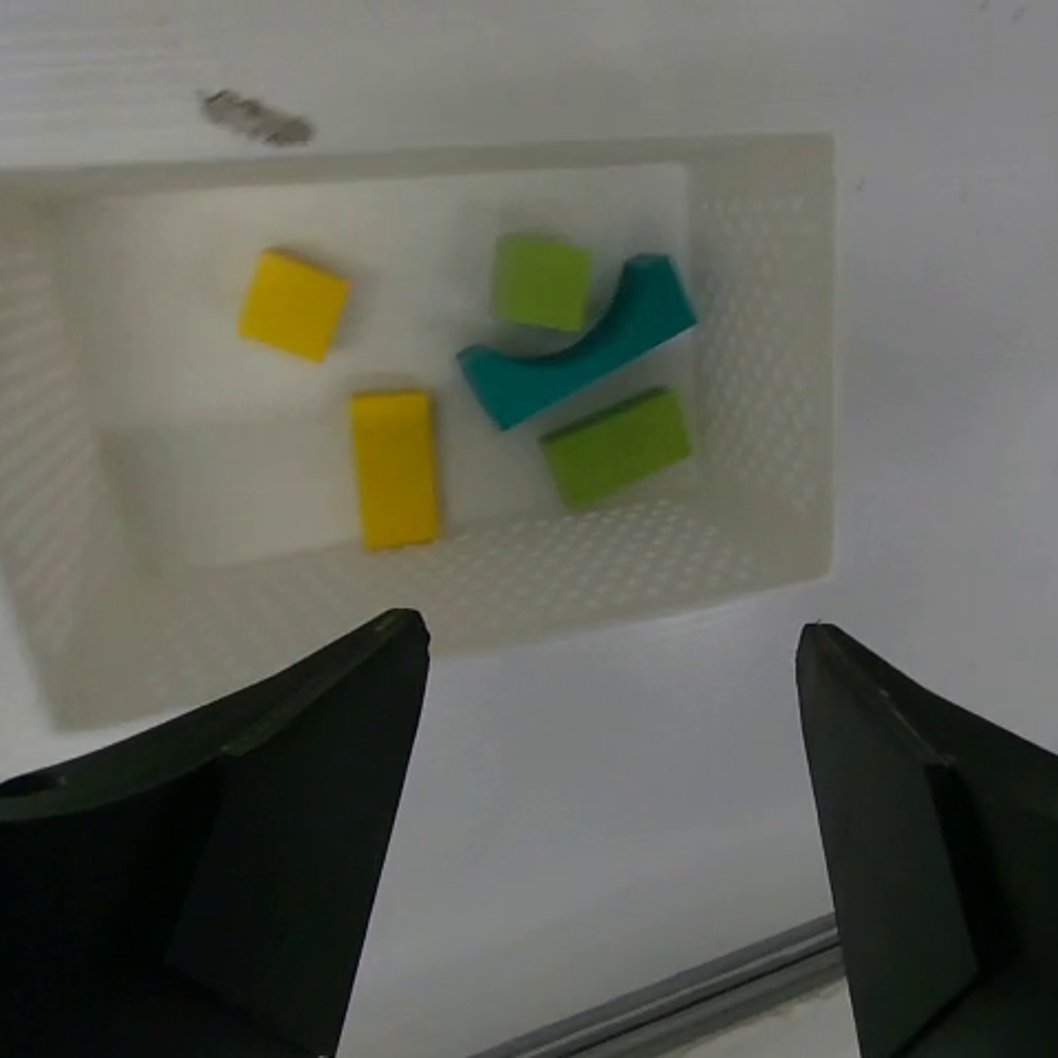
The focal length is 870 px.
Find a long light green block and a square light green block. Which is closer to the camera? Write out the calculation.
Long light green block: pixel (618, 448), depth ≈ 30.7 cm
Square light green block: pixel (543, 283), depth ≈ 26.6 cm
Depths: 26.6 < 30.7
Answer: square light green block
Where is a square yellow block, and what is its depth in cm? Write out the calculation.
Pixel: (294, 303)
Edges: (278, 348), (308, 258)
Apparent size = √((308 - 278)² + (348 - 258)²) = 95 px
True size ≈ 2.7 cm
Distance from the camera = focal length × true size / apparent size = 870 × 2.7 / 95 = 24.7 cm
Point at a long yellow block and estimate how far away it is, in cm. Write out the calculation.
Pixel: (393, 468)
Edges: (389, 392), (401, 546)
Apparent size = √((401 - 389)² + (546 - 392)²) = 154 px
True size ≈ 5.2 cm
Distance from the camera = focal length × true size / apparent size = 870 × 5.2 / 154 = 29.4 cm
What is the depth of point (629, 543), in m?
0.292
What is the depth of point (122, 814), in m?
0.064
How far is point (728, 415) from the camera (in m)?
0.300
